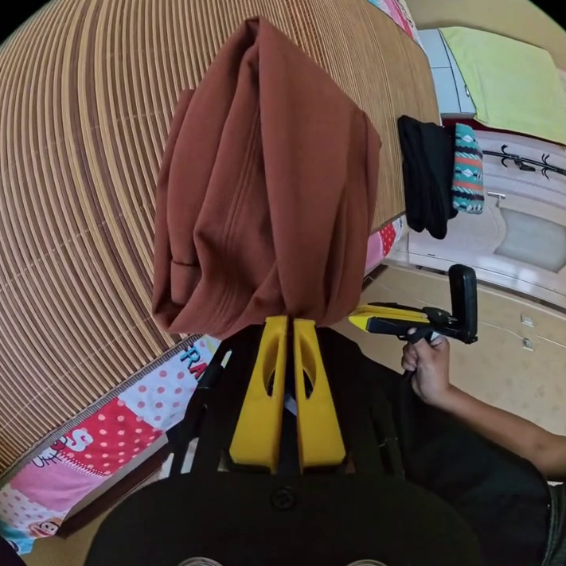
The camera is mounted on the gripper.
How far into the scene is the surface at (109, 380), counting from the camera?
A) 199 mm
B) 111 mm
A

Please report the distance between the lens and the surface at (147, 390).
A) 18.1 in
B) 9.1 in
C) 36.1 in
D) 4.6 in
B

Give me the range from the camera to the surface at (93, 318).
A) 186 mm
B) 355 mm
A

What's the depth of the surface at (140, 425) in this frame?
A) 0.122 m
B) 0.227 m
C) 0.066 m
B

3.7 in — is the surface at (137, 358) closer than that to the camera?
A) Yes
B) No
B

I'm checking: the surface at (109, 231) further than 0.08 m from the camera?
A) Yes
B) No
A

